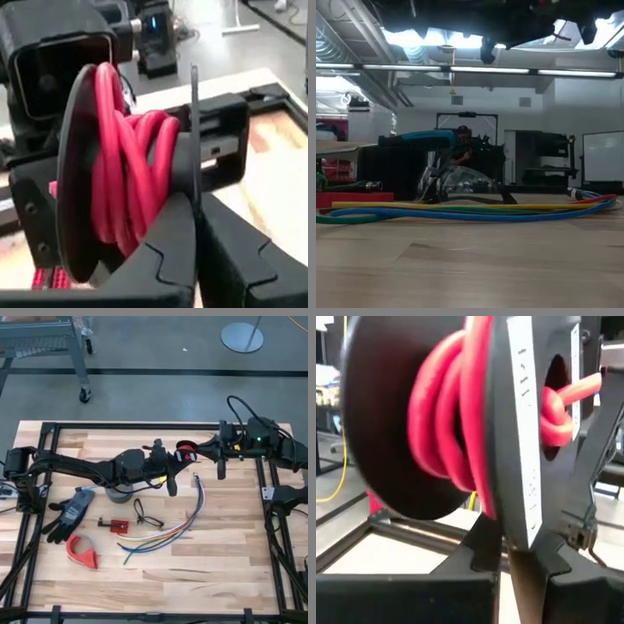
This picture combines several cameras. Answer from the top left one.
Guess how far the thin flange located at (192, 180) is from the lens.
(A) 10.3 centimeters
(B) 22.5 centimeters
A
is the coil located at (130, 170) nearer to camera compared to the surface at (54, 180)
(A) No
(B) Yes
B
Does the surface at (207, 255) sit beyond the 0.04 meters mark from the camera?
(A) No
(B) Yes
B
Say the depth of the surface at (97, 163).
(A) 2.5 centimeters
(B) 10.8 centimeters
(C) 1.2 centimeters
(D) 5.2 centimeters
B
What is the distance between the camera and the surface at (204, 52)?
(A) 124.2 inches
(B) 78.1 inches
A
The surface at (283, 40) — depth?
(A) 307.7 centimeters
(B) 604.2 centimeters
A
